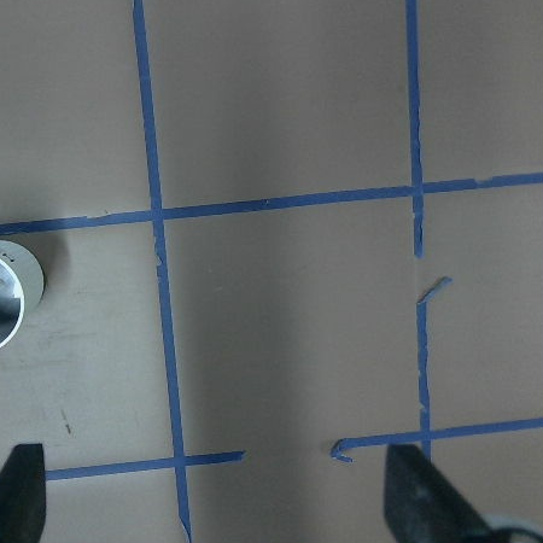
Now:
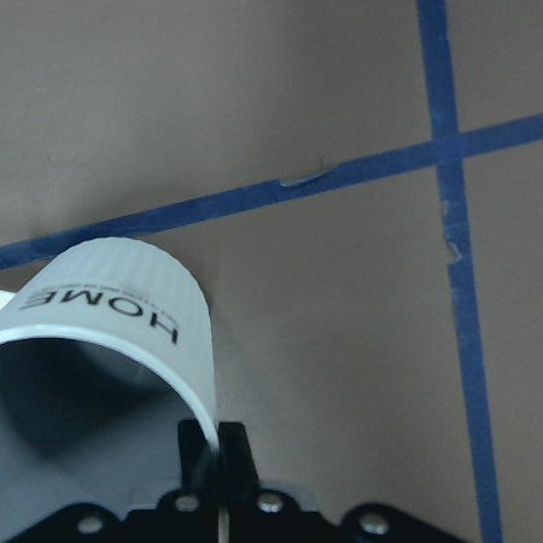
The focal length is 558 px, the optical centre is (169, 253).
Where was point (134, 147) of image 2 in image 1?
[23, 194]
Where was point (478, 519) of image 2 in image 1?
[171, 404]
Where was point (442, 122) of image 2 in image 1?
[156, 203]
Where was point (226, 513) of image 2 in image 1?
on the gripper
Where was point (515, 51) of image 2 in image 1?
[186, 179]
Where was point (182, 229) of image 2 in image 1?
[40, 234]
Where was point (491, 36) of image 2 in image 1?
[177, 172]
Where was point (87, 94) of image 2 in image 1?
[6, 168]
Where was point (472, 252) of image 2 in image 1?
[168, 263]
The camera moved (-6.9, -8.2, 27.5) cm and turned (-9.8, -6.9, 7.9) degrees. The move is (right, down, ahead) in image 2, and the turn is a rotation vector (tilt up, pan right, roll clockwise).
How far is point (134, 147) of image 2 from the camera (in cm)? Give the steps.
Same point in image 1: (23, 194)
Lens distortion: small
Without the rotation = (23, 194) rotated by (9.8, 6.9, -7.9) degrees = (76, 114)
Parallax in x = 76 - 134 = -58 px
Pixels from centre = 76 - 169 = -93 px
Depth = (focal length * move right - pixels from centre * move ahead) / parallax = (558 * (-6.9) - (-93) * 27.5) / (-58) = (-3850.2 - (-2557.5)) / (-58) = -1292.7 / (-58) = 22.3 cm
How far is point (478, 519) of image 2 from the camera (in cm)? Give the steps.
Same point in image 1: (171, 404)
Lens distortion: small
Without the rotation = (171, 404) rotated by (9.8, 6.9, -7.9) degrees = (251, 300)
Parallax in x = 251 - 478 = -227 px
Pixels from centre = 251 - 169 = 82 px
Depth = (focal length * move right - pixels from centre * move ahead) / parallax = (558 * (-6.9) - 82 * 27.5) / (-227) = (-3850.2 - 2255) / (-227) = -6105.2 / (-227) = 26.9 cm
